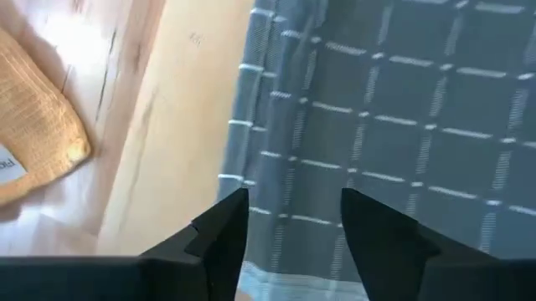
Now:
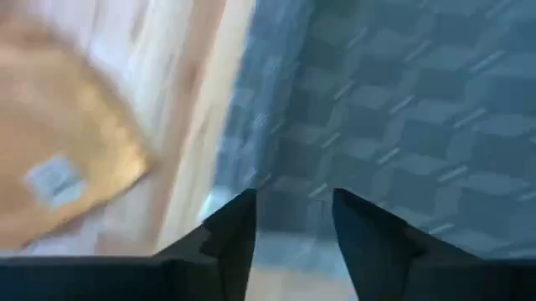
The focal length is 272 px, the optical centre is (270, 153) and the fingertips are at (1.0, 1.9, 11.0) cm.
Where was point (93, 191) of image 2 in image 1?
[31, 175]
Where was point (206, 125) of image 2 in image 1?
[152, 107]
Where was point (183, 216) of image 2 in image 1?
[128, 202]
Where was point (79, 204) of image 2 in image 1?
[16, 189]
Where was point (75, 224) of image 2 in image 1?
[13, 209]
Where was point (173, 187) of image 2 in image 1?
[117, 171]
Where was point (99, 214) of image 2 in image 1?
[37, 199]
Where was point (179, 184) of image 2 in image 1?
[123, 168]
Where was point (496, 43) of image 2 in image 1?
out of view
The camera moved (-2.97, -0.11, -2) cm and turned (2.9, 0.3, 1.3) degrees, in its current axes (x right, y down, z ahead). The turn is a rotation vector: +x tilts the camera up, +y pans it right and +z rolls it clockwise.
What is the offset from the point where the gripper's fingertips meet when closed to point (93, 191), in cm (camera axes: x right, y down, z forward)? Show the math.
Same point in image 1: (31, 175)
Lens distortion: small
Without the rotation = (31, 175) rotated by (-2.9, -0.3, -1.3) degrees = (28, 195)
Parallax in x = 28 − 93 = -65 px
Pixels from centre = 28 − 270 = -242 px
Depth = (focal length × move right − pixels from centre × move ahead) / parallax = (272 × (-2.97) − (-242) × (-2)) / (-65) = (-807.84 − 484) / (-65) = -1291.84 / (-65) = 19.9 cm
Right of the camera = (x − centre x) × depth / focal length = (93 − 270) × 19.9 / 272 = -12.9 cm
Down from the camera = (y − centre y) × depth / focal length = (191 − 153) × 19.9 / 272 = 2.8 cm
Offset = (right, down, depth) − fingertips = (-12.9, 2.8, 19.9) − (1.0, 1.9, 11.0) = (-13.9, 0.9, 8.9) cm
Between the fingers? no
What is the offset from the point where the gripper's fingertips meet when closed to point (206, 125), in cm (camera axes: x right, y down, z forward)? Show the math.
Same point in image 1: (152, 107)
Lens distortion: small
Without the rotation = (152, 107) rotated by (-2.9, -0.3, -1.3) degrees = (150, 124)
Parallax in x = 150 − 206 = -56 px
Pixels from centre = 150 − 270 = -120 px
Depth = (focal length × move right − pixels from centre × move ahead) / parallax = (272 × (-2.97) − (-120) × (-2)) / (-56) = (-807.84 − 240) / (-56) = -1047.84 / (-56) = 18.7 cm
Right of the camera = (x − centre x) × depth / focal length = (206 − 270) × 18.7 / 272 = -4.4 cm
Down from the camera = (y − centre y) × depth / focal length = (125 − 153) × 18.7 / 272 = -1.9 cm
Offset = (right, down, depth) − fingertips = (-4.4, -1.9, 18.7) − (1.0, 1.9, 11.0) = (-5.4, -3.8, 7.7) cm
Between the fingers? no
